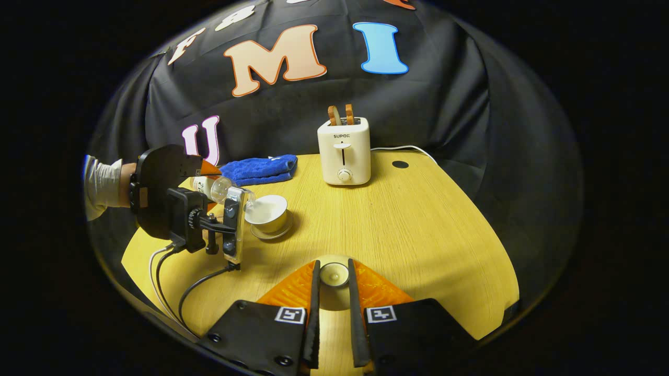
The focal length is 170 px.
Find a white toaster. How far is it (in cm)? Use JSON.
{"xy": [345, 150], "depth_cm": 37.1}
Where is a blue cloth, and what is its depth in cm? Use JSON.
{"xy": [252, 171], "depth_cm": 50.8}
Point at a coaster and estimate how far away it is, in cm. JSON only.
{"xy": [263, 235], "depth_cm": 28.9}
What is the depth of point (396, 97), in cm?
46.5
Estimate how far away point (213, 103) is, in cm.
48.7
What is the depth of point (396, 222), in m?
0.30
